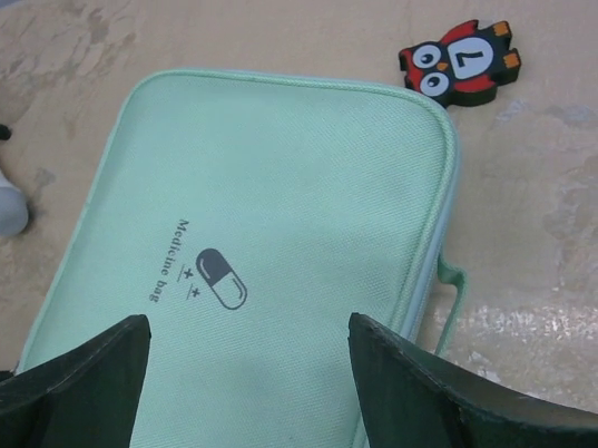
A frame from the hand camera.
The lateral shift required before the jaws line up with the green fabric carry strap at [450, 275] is 0.13m right.
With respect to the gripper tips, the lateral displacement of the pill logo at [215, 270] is 0.02m left.
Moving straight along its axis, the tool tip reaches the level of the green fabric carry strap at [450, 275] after 0.10m.
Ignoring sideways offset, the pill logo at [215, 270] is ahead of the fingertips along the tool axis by 0.08m.
